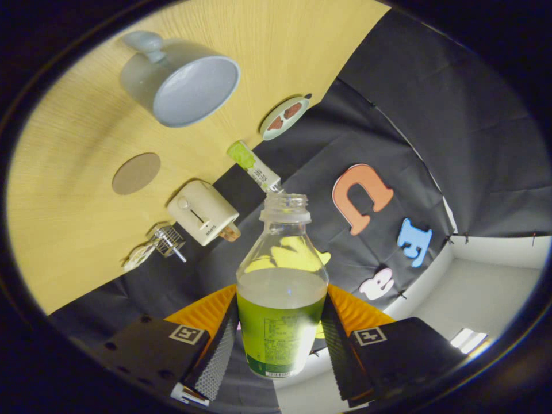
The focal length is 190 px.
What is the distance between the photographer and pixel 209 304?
0.099m

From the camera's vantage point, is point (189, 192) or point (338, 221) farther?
point (338, 221)

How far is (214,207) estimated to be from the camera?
1.598ft

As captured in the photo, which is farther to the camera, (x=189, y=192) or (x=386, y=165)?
(x=386, y=165)

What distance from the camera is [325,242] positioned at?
839 mm

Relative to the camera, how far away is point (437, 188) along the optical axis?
823 millimetres

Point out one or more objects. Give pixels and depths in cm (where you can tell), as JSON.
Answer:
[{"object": "cup", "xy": [181, 81]}, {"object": "round coaster", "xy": [135, 172], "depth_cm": 26.6}, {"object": "desk", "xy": [59, 241]}, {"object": "bottle", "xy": [282, 287], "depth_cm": 9.8}]

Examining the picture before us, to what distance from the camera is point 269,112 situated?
506 millimetres

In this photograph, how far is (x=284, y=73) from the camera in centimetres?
33.1

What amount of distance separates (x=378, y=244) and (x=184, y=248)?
98.3cm

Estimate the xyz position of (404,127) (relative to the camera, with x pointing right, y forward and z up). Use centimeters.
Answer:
(65.7, 69.5, 48.1)

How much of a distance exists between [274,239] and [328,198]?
2.393 feet

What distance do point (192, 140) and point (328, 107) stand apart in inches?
26.52

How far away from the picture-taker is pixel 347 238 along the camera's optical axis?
0.847m

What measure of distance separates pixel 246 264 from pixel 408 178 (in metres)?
1.039

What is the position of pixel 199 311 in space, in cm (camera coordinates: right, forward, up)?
(-4.8, 8.9, -7.3)

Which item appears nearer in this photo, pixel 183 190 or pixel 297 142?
pixel 183 190

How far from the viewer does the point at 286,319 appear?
9.2cm
